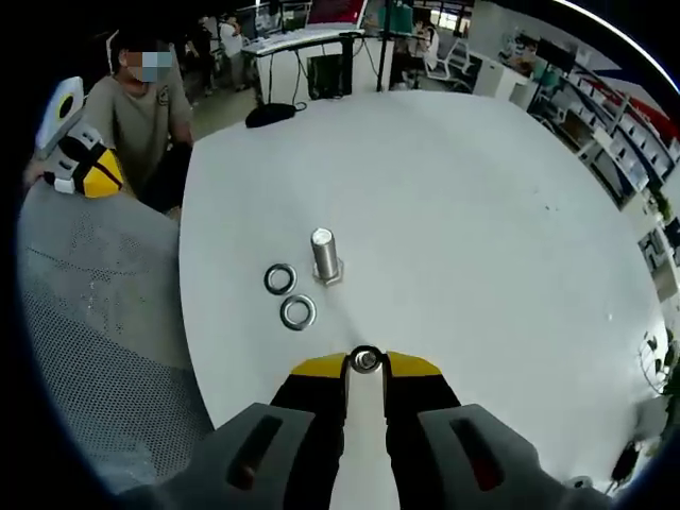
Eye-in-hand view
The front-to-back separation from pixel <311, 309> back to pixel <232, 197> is 7.2 cm.
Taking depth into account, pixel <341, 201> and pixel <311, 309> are 14.1 cm apart.
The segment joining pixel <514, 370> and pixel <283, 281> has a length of 27.3 cm.
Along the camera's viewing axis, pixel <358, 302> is 21.6 cm out.
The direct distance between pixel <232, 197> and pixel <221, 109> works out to 307.9 cm.
